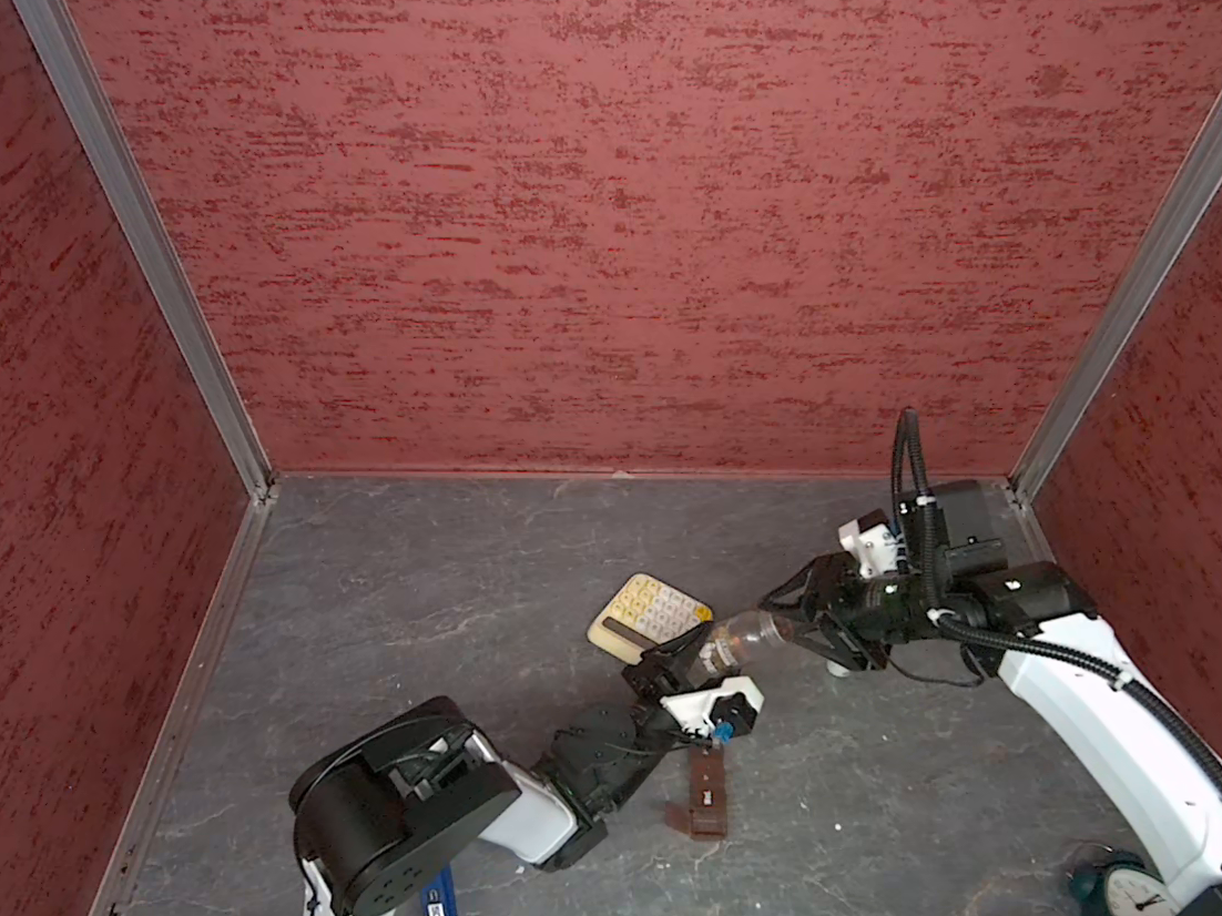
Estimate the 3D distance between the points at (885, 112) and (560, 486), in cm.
64.7
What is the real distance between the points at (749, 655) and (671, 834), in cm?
23.7
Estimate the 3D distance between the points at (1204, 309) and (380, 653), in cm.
106.1
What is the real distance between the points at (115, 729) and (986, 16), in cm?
119.4
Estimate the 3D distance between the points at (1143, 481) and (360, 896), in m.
1.019
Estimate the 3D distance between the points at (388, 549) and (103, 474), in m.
0.367
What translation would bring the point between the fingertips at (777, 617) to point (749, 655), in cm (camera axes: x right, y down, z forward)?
-2.9, 3.9, 0.0
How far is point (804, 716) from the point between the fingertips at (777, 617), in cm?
24.2
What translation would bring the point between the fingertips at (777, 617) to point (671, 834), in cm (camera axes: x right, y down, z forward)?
-9.9, 24.7, 8.8
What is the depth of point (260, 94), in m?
0.844
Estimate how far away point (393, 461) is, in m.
1.258
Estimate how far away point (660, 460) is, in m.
1.252
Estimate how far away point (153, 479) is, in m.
1.005
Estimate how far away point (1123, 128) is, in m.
0.865
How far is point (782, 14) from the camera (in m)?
0.774
